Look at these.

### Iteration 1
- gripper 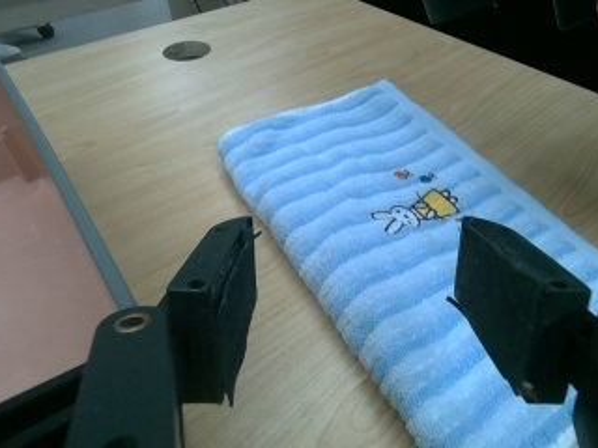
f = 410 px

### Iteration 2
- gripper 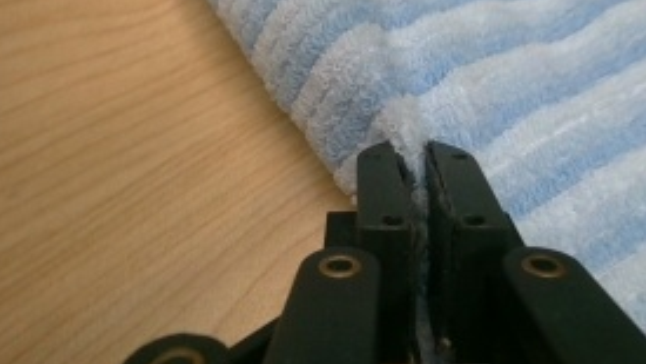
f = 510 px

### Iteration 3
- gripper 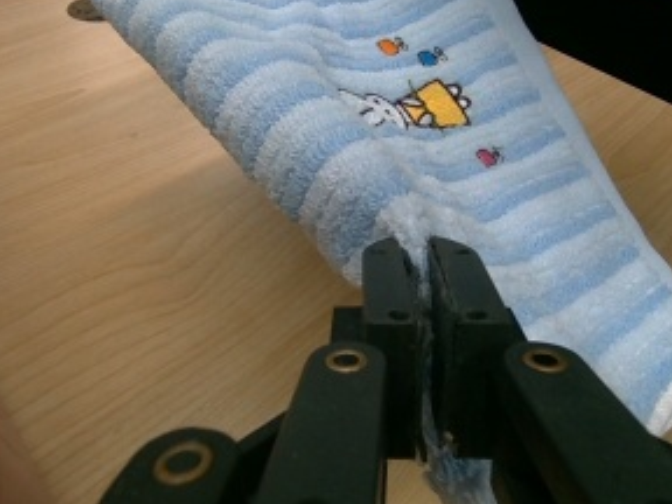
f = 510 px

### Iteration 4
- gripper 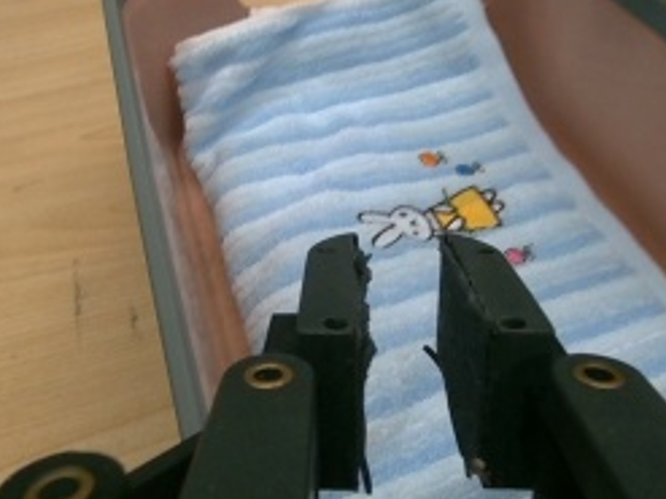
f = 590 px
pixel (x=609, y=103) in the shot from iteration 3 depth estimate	349 millimetres
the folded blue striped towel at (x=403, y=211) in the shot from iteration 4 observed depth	233 millimetres
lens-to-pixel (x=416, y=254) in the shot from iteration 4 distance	220 millimetres
